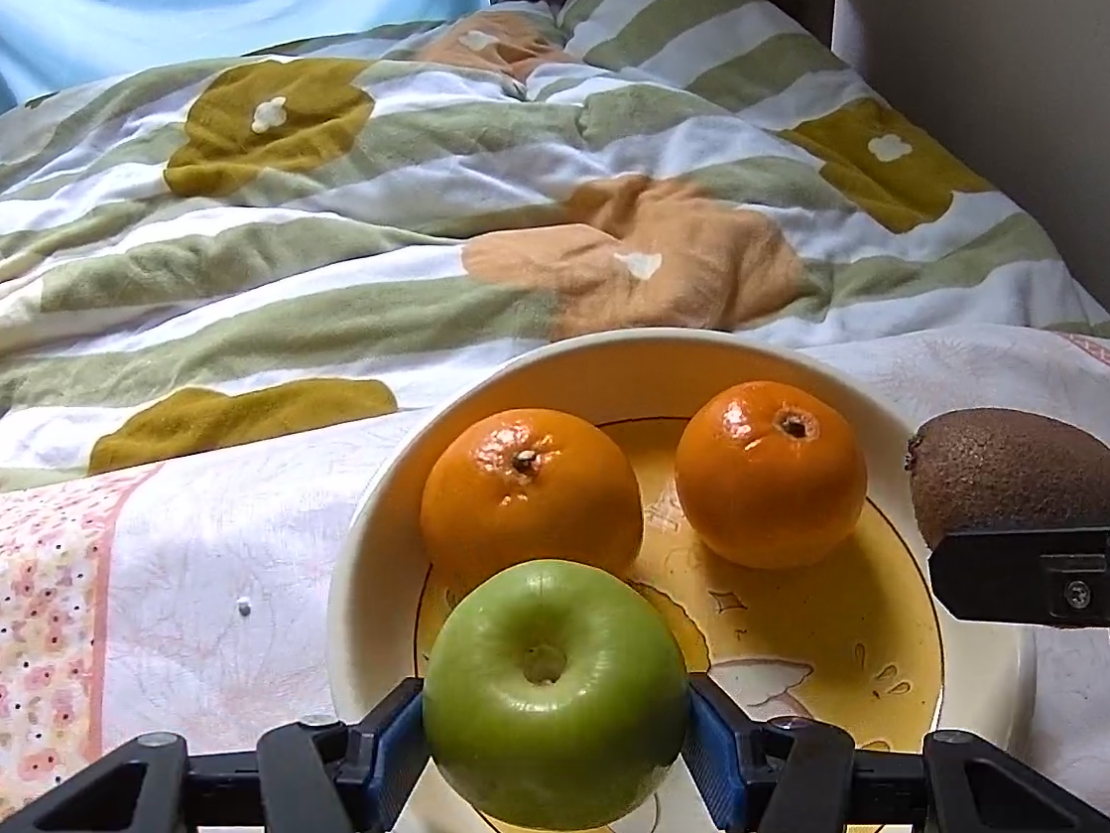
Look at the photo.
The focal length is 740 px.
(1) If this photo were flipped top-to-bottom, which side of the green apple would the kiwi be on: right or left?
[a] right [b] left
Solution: a
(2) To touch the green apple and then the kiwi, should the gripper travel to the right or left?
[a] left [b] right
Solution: b
